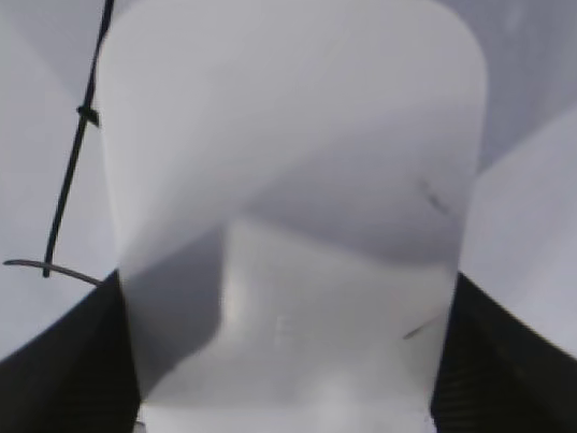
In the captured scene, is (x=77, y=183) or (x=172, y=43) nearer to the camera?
(x=172, y=43)

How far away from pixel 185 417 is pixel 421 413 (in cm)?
4.7

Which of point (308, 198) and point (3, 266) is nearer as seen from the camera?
point (308, 198)

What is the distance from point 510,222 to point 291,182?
0.091m

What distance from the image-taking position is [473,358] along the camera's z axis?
3.51 inches

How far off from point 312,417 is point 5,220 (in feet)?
0.365

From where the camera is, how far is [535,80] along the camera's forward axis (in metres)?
0.128

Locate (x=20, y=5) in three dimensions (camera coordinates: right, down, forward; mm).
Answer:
(-65, -51, 126)

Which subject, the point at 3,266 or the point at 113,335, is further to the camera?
the point at 3,266

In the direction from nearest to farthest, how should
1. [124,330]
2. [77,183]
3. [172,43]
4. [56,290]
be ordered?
[172,43] → [124,330] → [77,183] → [56,290]

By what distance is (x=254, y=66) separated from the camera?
0.258 feet

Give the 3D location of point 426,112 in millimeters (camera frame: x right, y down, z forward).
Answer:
(21, -16, 81)

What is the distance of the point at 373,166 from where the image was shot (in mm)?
84

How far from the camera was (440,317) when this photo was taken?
0.097 meters

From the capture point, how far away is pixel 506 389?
0.079 metres

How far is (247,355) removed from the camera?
10.1 cm

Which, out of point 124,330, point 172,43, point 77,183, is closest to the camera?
point 172,43

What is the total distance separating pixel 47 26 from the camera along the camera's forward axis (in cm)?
12.9

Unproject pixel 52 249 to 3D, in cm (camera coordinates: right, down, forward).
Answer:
(-7.3, 1.0, 16.4)

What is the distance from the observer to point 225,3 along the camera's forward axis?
7.6 cm

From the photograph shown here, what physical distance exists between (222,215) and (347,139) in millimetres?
24

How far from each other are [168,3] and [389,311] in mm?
63

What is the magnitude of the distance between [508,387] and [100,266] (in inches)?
5.02
